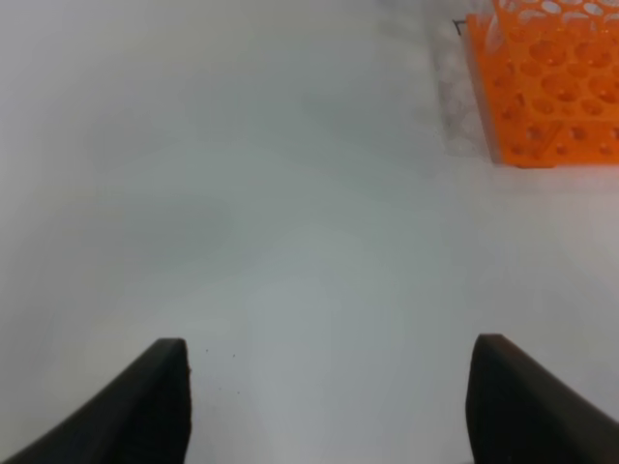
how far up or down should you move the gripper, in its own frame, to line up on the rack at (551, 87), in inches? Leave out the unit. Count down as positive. -0.3
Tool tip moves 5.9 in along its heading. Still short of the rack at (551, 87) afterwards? Yes.
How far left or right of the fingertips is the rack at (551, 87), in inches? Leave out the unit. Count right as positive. +6.5
